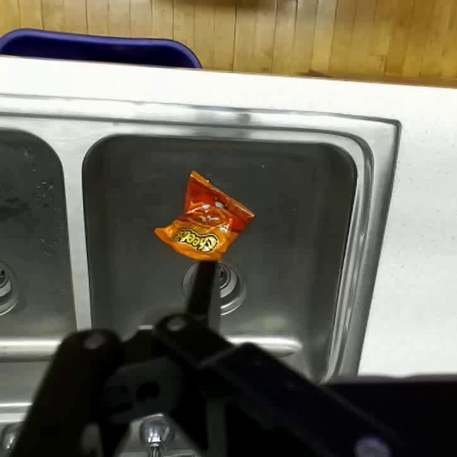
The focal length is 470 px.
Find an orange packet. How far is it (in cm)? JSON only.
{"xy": [200, 235], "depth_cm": 75.1}
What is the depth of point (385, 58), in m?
1.44
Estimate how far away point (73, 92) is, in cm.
54.0
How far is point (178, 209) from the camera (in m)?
0.74
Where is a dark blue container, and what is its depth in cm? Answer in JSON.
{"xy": [25, 42], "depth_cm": 81.2}
